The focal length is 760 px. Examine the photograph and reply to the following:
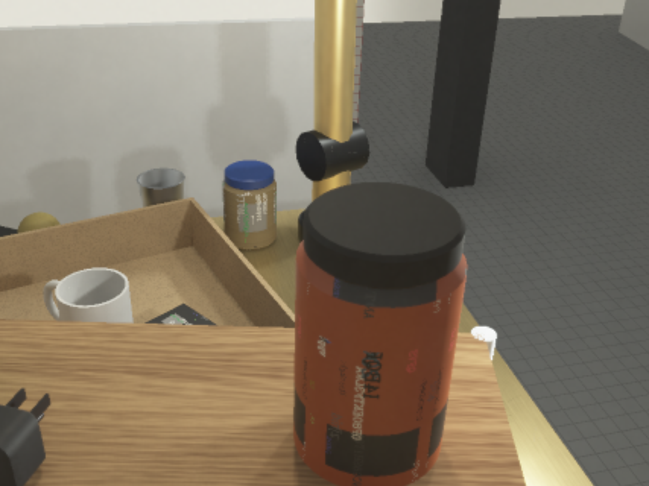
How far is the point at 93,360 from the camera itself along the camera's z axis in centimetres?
41.0

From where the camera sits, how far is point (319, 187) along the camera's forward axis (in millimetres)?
1025

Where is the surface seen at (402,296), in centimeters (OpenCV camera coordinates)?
(2.9, 2.0, 28.3)

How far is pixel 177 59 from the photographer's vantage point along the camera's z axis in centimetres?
133.2

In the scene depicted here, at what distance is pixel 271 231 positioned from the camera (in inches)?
41.39

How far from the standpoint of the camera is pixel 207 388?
1.292 feet

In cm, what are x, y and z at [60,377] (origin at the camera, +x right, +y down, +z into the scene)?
(-13.8, 7.0, 39.8)

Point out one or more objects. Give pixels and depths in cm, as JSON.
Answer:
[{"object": "jar", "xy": [376, 333], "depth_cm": 28.7}]

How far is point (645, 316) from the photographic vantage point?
2.453 metres

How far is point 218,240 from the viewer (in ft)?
3.122

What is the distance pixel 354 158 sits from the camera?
100.4 centimetres
